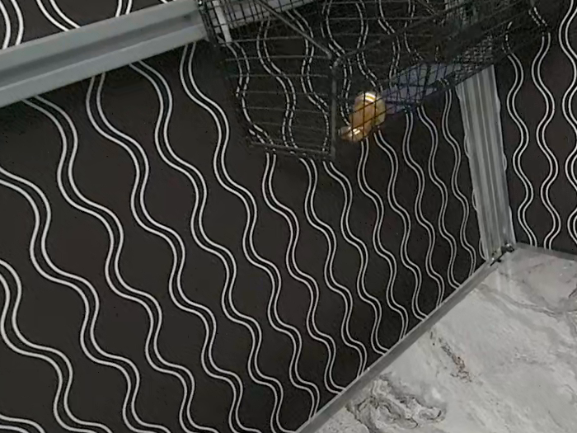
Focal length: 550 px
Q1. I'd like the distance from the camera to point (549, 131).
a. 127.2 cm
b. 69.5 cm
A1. b

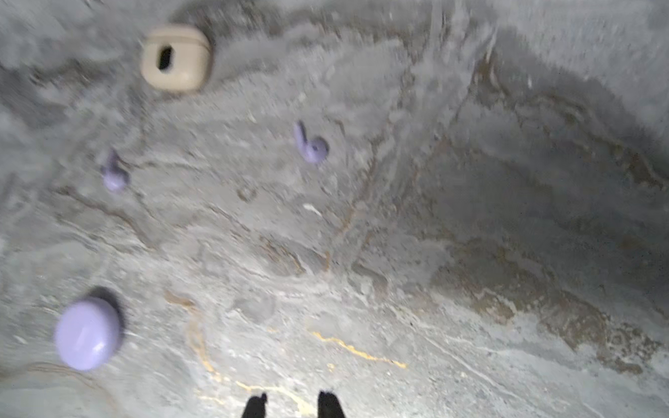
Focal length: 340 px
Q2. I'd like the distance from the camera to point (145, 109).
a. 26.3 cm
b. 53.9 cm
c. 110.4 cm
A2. a

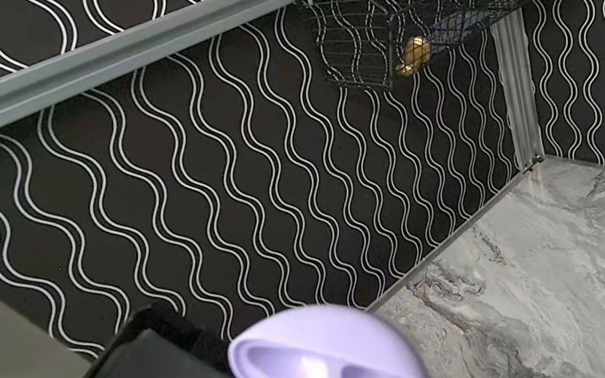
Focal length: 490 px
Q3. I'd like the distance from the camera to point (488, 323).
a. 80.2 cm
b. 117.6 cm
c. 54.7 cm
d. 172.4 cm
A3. c

